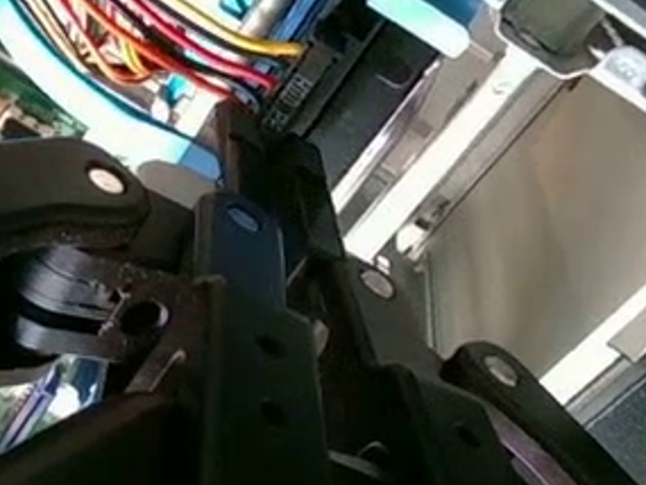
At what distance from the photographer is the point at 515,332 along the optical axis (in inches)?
9.44

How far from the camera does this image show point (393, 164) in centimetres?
16.4

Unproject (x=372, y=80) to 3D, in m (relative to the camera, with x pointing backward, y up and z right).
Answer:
(-0.154, 0.028, 0.008)

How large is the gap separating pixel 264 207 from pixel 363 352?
0.030 m

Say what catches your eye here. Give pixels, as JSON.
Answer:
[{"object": "light-blue flat cable", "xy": [32, 37]}]

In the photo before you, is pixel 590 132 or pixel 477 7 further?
pixel 590 132

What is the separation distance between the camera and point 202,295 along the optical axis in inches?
3.91

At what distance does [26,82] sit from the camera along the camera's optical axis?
309mm

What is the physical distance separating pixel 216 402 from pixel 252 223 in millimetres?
41

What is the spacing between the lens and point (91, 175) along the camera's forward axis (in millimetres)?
108

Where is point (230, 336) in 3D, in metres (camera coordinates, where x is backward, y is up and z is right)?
(-0.092, -0.010, -0.010)

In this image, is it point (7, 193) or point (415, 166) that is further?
point (415, 166)

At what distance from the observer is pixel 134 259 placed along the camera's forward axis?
0.109 meters

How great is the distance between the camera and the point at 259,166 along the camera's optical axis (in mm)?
142

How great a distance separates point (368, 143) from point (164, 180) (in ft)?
0.161

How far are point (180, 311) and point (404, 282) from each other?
0.223 m

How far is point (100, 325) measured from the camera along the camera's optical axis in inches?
4.25
